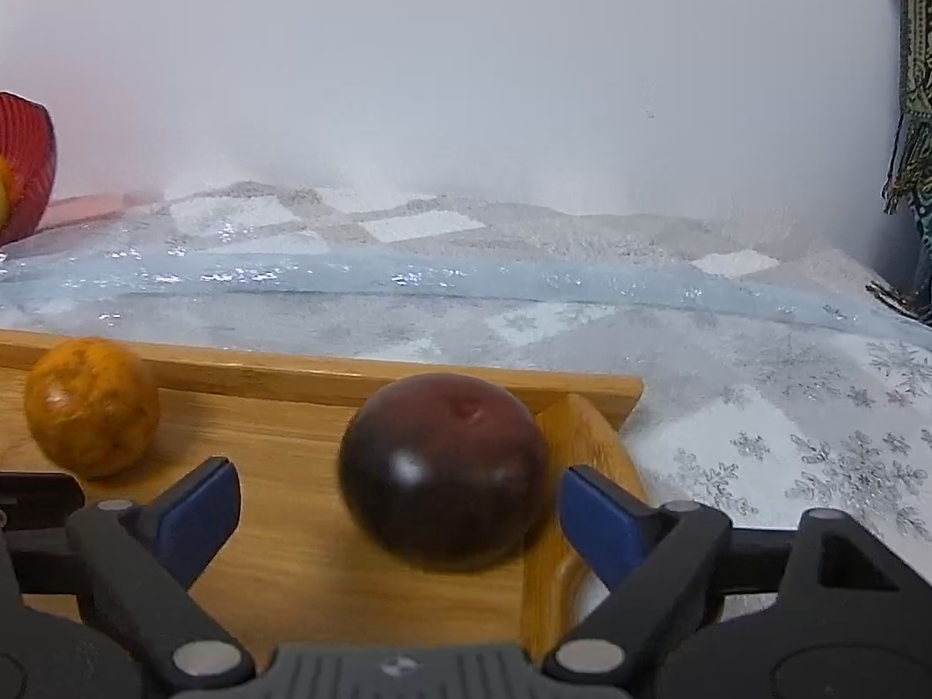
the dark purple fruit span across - 2.5 in
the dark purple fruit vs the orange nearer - the dark purple fruit
